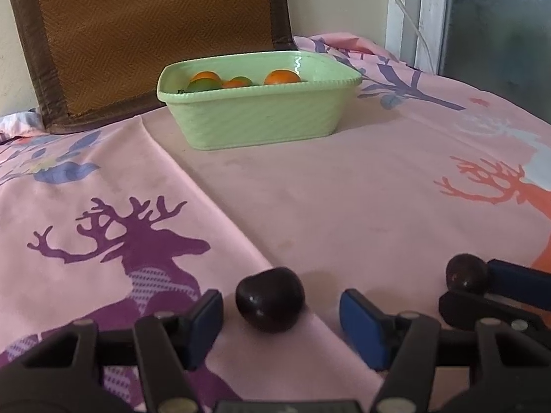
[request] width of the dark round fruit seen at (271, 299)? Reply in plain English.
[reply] Close to 1.1 inches.
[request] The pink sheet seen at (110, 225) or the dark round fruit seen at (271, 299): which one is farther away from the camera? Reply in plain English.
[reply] The pink sheet is further away.
